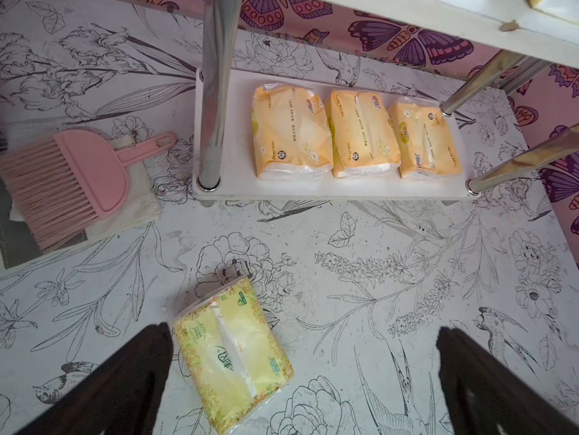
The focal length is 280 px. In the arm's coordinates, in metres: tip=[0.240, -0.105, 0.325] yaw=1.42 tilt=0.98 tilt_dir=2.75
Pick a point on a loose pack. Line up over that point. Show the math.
Loose pack: at (233, 350)
Spot straight below the gripper: (226, 337)
Error right in the picture ≈ 0.009 m
Error up in the picture ≈ -0.012 m
Picture right, in the arm's axes = (cos(yaw), sin(yaw)) = (cos(1.42), sin(1.42)) = (0.150, 0.989)
Picture up, in the arm's axes = (-sin(yaw), cos(yaw)) = (-0.989, 0.150)
Move = error right × picture right + error up × picture up = 0.009 × (0.150, 0.989) + (-0.012) × (-0.989, 0.150) = (0.013, 0.007) m
Target = tip + move = (0.240, -0.105) + (0.013, 0.007) = (0.253, -0.098) m
Length of the move = √(0.013² + 0.007²) = 0.015 m
Lined up before the move (within 0.02 m)? 0.015 < 0.02, so yes
